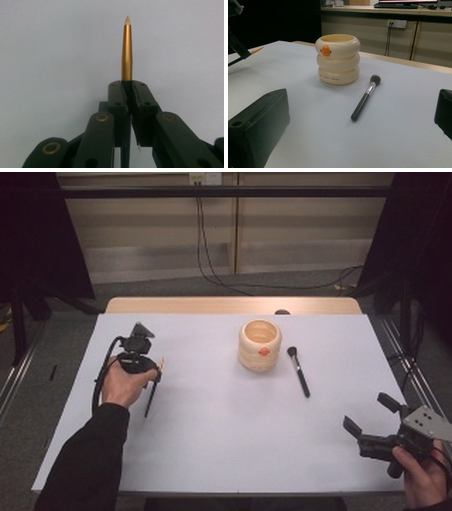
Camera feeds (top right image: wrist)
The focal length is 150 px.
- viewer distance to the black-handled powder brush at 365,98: 29.2cm.
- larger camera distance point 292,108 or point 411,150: Point 292,108.
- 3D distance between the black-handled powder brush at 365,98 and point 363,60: 22.2cm.
